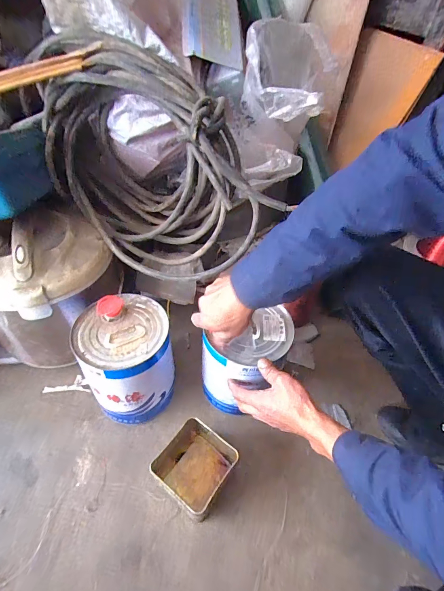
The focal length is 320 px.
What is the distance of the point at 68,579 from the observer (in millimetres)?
504

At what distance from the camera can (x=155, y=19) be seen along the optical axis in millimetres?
609

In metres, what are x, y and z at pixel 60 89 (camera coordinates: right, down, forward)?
(-0.300, -0.381, 0.592)

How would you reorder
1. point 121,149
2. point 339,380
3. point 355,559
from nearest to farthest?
point 355,559
point 121,149
point 339,380

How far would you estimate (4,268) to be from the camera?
55.9cm

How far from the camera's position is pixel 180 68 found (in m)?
0.591

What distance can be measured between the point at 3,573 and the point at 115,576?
0.570ft

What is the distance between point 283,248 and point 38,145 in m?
0.534

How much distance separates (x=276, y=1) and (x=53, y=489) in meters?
1.391

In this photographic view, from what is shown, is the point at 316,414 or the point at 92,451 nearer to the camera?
the point at 316,414

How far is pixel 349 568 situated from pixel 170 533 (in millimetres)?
299

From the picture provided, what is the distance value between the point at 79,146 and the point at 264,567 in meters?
0.860

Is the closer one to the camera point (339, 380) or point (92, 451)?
point (92, 451)

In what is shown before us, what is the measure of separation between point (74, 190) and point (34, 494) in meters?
0.580

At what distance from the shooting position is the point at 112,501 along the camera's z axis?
57.3cm

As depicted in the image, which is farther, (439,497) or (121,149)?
(121,149)

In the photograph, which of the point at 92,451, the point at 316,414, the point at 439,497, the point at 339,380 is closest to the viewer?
the point at 439,497

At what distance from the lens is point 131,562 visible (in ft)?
1.706

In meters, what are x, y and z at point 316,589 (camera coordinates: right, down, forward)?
(0.148, 0.463, 0.503)

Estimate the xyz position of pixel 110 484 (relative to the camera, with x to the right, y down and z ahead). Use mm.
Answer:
(-207, 349, 591)

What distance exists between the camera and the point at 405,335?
0.444 meters

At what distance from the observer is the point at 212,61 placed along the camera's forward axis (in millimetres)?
650

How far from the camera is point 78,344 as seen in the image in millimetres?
541
